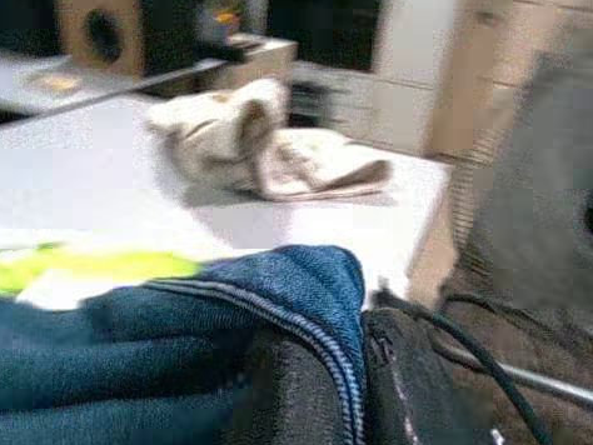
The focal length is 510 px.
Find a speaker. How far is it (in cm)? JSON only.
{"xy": [121, 31], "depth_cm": 104.2}
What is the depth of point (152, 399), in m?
0.100
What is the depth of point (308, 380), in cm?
6.7
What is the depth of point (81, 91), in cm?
100.5
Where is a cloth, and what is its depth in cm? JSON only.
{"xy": [227, 139], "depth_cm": 57.3}
